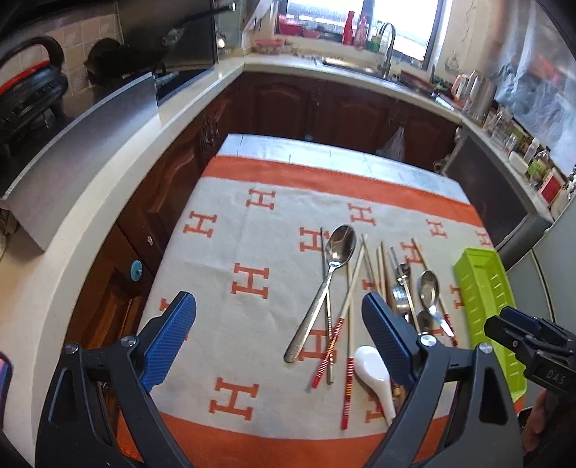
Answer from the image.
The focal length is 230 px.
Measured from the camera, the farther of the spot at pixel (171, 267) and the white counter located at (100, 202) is the spot at pixel (171, 267).
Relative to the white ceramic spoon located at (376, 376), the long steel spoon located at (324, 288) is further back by 8.3 cm.
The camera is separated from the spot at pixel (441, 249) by 36.0 cm.
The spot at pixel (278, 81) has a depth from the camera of 79.1 cm.
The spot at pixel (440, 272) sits 32.7 cm from the camera.
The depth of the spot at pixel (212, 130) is 60.4 cm.
